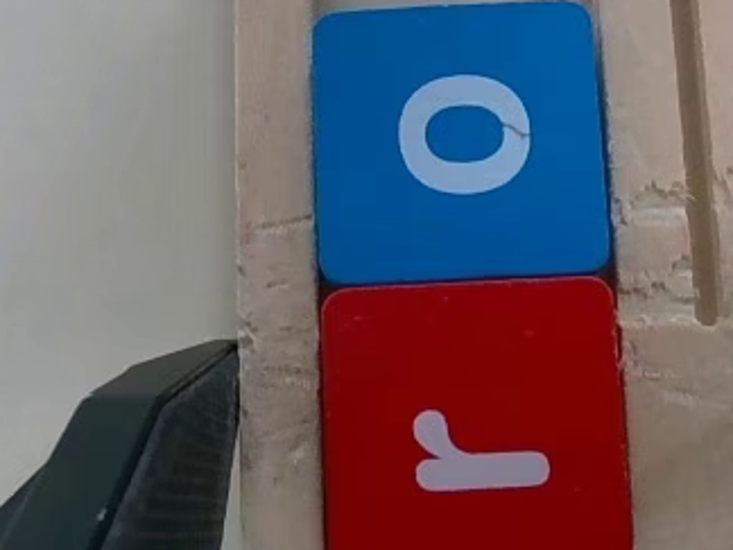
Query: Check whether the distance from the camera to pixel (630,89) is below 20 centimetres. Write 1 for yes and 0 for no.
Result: 1
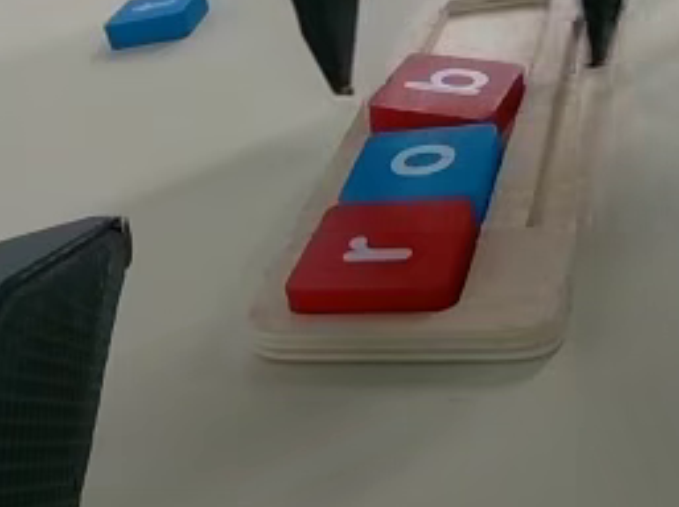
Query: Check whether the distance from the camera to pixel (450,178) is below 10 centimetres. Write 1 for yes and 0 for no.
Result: 0
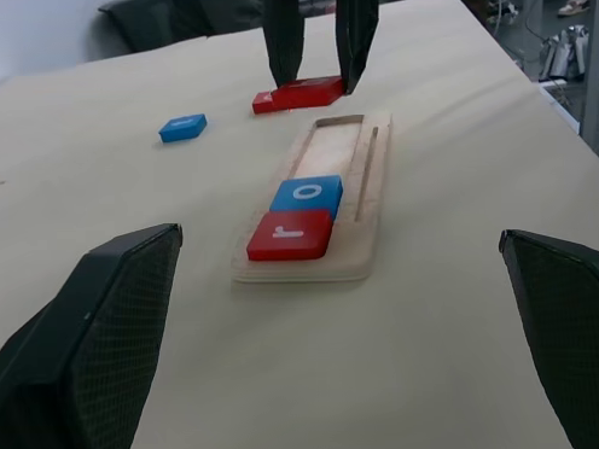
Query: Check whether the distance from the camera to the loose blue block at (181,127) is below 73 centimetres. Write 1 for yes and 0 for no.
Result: 1
